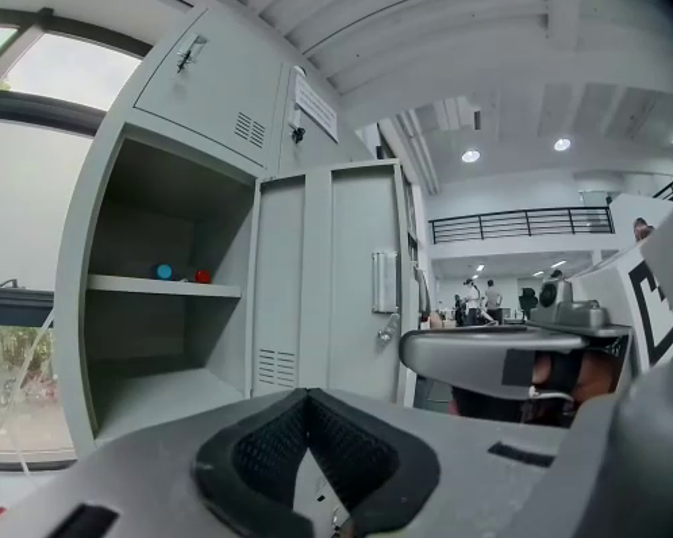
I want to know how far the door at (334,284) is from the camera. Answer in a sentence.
Along the camera's viewing axis, the door at (334,284) is 317 mm out.
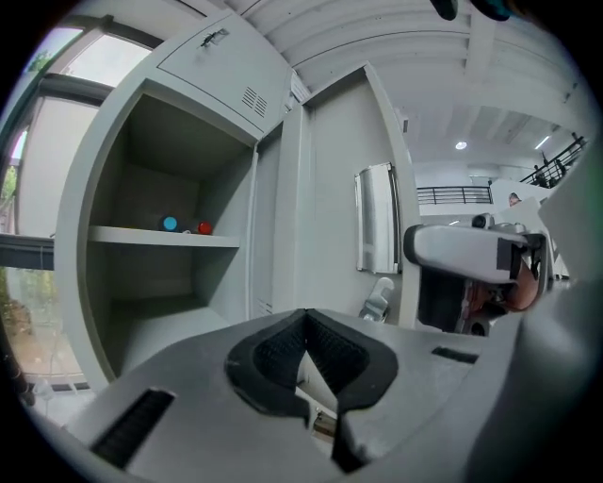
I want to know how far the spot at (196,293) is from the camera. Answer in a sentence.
Along the camera's viewing axis, the spot at (196,293) is 428 mm out.
